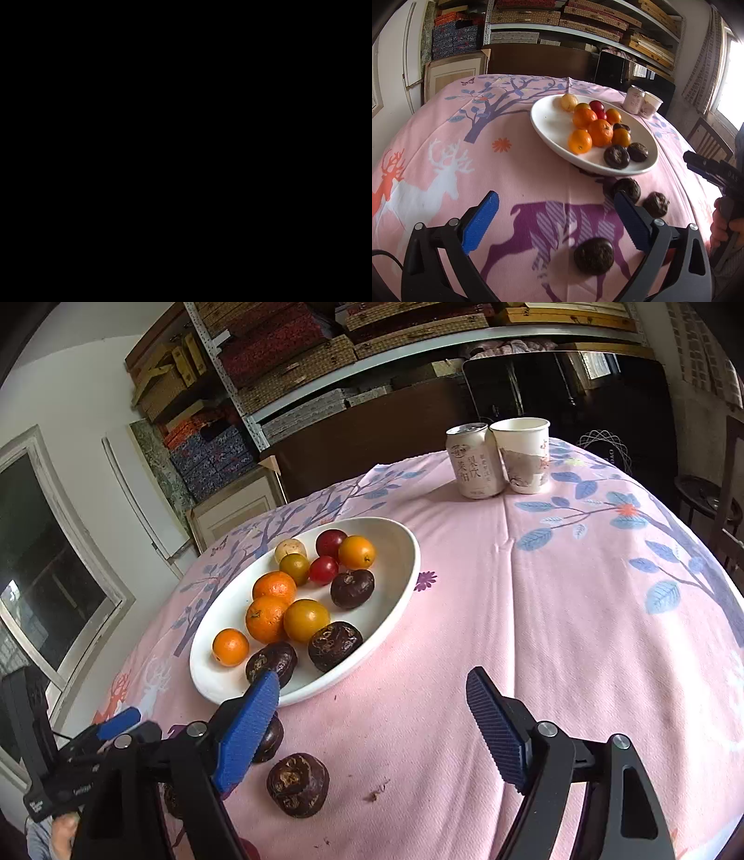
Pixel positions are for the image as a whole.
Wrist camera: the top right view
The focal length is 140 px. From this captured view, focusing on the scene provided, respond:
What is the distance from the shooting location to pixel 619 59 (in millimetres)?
894

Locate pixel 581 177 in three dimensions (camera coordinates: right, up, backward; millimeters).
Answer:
(35, -34, -197)

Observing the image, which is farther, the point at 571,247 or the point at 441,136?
the point at 441,136

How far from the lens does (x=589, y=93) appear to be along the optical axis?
466 millimetres

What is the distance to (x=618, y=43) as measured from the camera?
0.887 metres

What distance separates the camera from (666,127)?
15.71 inches

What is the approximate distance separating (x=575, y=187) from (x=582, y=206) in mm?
27

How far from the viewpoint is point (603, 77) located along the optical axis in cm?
99.7

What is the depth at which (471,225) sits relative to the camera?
65mm

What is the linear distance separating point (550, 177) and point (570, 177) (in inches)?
1.08

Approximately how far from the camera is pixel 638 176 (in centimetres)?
21.6

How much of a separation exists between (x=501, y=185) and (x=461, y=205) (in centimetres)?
5.9

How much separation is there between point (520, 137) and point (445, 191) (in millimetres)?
146

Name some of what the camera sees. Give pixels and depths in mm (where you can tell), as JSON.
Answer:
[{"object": "white oval plate", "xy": [548, 121], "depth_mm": 272}, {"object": "paper cup", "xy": [651, 104], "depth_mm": 386}, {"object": "chair", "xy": [709, 141]}, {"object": "drink can", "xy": [633, 99], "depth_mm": 396}]

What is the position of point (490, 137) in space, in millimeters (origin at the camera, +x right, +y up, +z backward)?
(-112, 27, -224)

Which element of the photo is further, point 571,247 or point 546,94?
point 546,94

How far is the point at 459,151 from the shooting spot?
18.9cm

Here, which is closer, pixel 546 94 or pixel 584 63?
pixel 546 94
